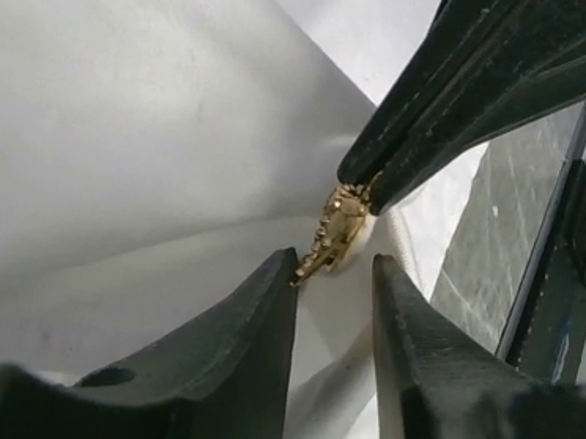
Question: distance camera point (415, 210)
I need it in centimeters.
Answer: around 38.0 cm

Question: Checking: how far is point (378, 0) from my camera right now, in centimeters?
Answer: around 36.3 cm

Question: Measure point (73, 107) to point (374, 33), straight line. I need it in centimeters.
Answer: around 22.7 cm

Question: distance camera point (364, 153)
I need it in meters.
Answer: around 0.128 m

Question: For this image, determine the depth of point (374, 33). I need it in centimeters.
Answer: around 35.8 cm

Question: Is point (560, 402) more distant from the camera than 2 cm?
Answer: yep

